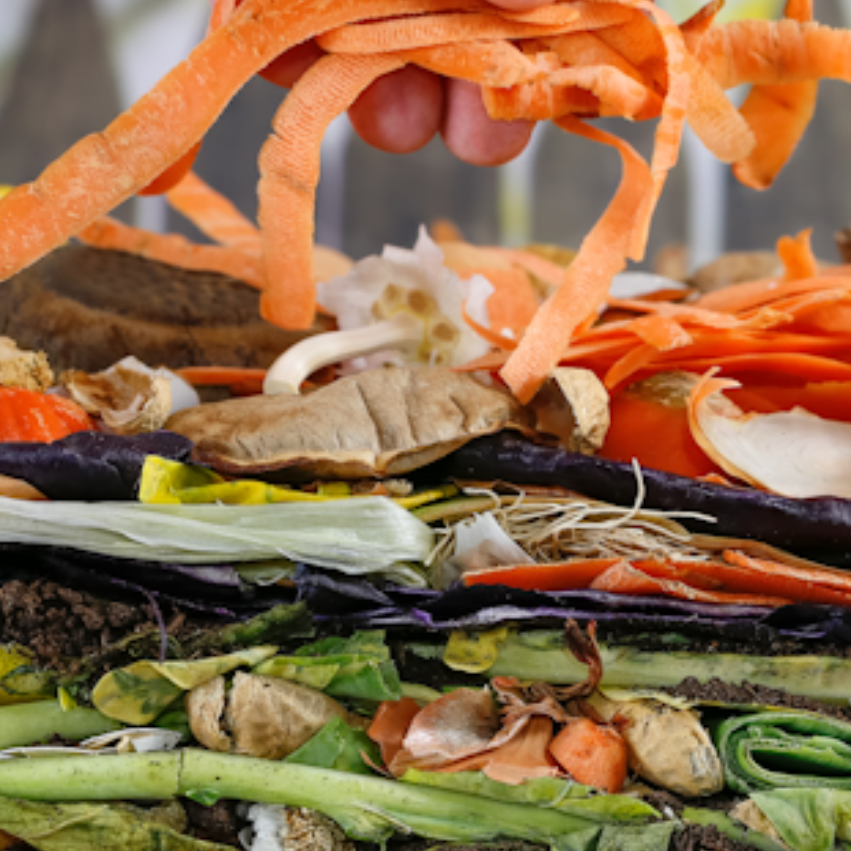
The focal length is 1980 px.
The dried mushroom cap at pixel <348, 425>: how long? Answer in cm. Leave out the unit. 6.5
Tell me the distance between the camera and the dried mushroom cap at pixel <348, 425>. Answer in cm. Leave out the unit. 36.3
